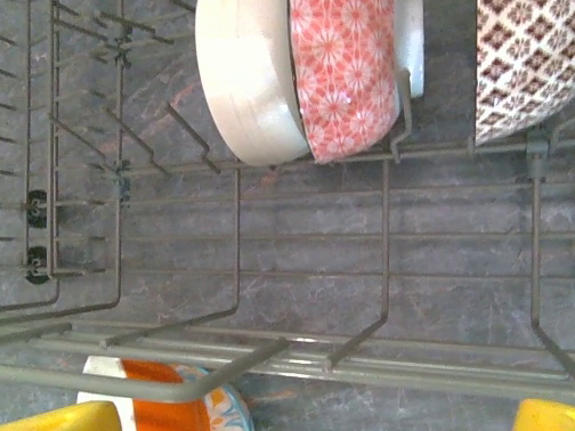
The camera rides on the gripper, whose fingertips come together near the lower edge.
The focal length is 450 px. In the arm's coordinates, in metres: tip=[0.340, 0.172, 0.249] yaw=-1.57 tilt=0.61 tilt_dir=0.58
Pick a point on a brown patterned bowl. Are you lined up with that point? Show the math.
Brown patterned bowl: at (536, 29)
Where the gripper would land if it went straight down: (434, 319)
Offset right in the picture ≈ 0.054 m
Offset up in the picture ≈ 0.123 m
Picture right, in the arm's axes = (cos(yaw), sin(yaw)) = (cos(-1.57), sin(-1.57)) = (0.001, -1.000)
Picture up, in the arm's axes = (-sin(yaw), cos(yaw)) = (1.000, 0.001)
Move = offset right × picture right + offset up × picture up = 0.054 × (0.001, -1.000) + 0.123 × (1.000, 0.001) = (0.123, -0.054) m
Goal = tip + move = (0.340, 0.172) + (0.123, -0.054) = (0.463, 0.118) m
Length of the move = √(0.123² + (-0.054)²) = 0.134 m
Lined up (within 0.02 m)? 0.134 ≥ 0.02, so no
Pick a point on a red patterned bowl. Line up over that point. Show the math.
Red patterned bowl: at (341, 23)
Where the gripper would land if it went straight down: (434, 319)
Offset right in the picture ≈ -0.021 m
Offset up in the picture ≈ 0.137 m
Picture right, in the arm's axes = (cos(yaw), sin(yaw)) = (cos(-1.57), sin(-1.57)) = (0.001, -1.000)
Picture up, in the arm's axes = (-sin(yaw), cos(yaw)) = (1.000, 0.001)
Move = offset right × picture right + offset up × picture up = -0.021 × (0.001, -1.000) + 0.137 × (1.000, 0.001) = (0.137, 0.021) m
Goal = tip + move = (0.340, 0.172) + (0.137, 0.021) = (0.477, 0.193) m
Length of the move = √(0.137² + 0.021²) = 0.139 m
Lined up already (within 0.02 m)? 0.139 ≥ 0.02, so no
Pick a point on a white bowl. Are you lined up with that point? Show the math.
White bowl: at (243, 23)
Where the gripper would land if it went straight down: (434, 319)
Offset right in the picture ≈ -0.072 m
Offset up in the picture ≈ 0.150 m
Picture right, in the arm's axes = (cos(yaw), sin(yaw)) = (cos(-1.57), sin(-1.57)) = (0.001, -1.000)
Picture up, in the arm's axes = (-sin(yaw), cos(yaw)) = (1.000, 0.001)
Move = offset right × picture right + offset up × picture up = -0.072 × (0.001, -1.000) + 0.150 × (1.000, 0.001) = (0.150, 0.072) m
Goal = tip + move = (0.340, 0.172) + (0.150, 0.072) = (0.490, 0.244) m
Length of the move = √(0.150² + 0.072²) = 0.166 m
Lined up (within 0.02 m)? 0.166 ≥ 0.02, so no
